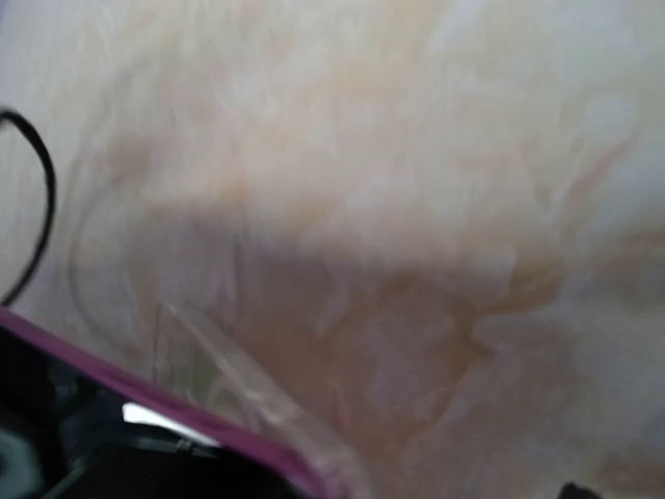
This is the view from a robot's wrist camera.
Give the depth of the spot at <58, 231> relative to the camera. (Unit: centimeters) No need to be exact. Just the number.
35
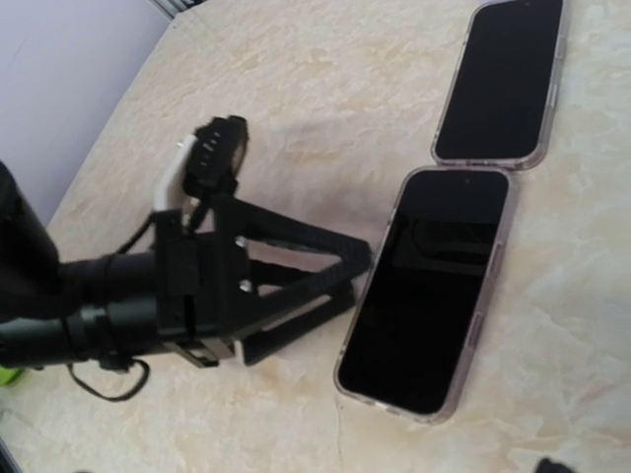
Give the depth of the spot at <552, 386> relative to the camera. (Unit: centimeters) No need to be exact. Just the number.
22
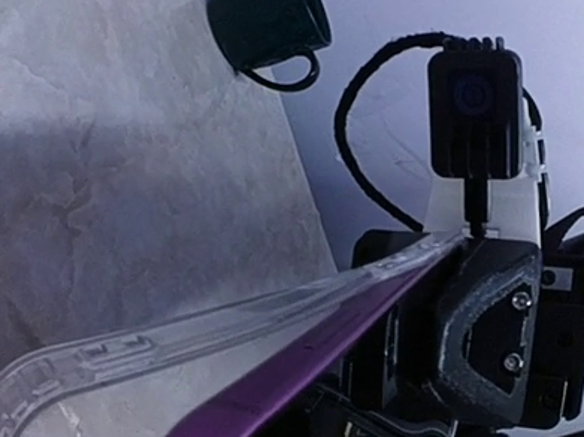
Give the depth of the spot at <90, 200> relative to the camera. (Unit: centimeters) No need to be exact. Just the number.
23
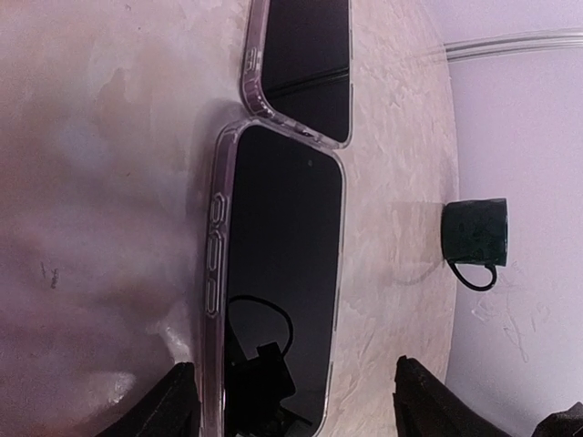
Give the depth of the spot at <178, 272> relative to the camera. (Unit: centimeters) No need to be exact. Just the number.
10
